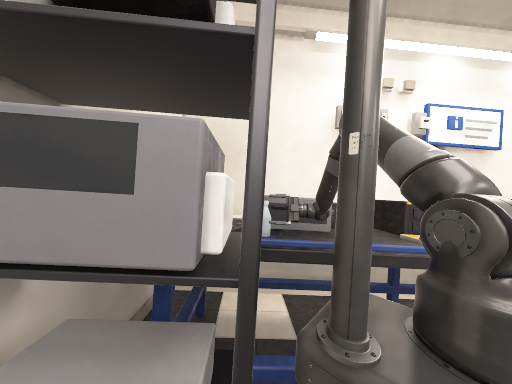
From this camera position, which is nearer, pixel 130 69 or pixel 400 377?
pixel 400 377

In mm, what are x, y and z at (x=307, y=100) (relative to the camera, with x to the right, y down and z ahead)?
(589, -1047, 2112)

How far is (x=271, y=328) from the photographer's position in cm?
143.2

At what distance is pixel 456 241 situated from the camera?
0.26 m

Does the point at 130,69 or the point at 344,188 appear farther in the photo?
the point at 130,69

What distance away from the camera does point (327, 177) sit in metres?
0.72

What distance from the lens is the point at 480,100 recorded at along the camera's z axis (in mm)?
2215

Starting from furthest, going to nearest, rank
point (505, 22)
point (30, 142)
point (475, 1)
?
1. point (505, 22)
2. point (475, 1)
3. point (30, 142)

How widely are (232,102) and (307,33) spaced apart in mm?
2115

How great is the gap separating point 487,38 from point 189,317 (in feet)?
13.92

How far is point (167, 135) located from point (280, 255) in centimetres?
60.7

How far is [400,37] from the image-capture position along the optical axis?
7.113ft

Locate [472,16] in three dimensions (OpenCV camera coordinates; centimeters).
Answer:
(245.8, -199.3, 209.7)

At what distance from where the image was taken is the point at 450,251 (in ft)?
0.88

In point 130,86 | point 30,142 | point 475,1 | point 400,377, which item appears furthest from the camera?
point 475,1

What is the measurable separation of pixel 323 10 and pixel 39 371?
3.31 meters

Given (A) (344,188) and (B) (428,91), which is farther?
(B) (428,91)

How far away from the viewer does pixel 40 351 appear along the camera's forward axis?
515mm

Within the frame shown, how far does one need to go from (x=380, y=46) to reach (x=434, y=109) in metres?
2.69

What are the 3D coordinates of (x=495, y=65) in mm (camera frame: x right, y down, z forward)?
(2886, -1524, 2226)

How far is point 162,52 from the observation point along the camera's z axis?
1.398 ft

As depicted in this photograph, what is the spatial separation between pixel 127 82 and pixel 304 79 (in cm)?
205.1

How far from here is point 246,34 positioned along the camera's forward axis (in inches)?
14.38
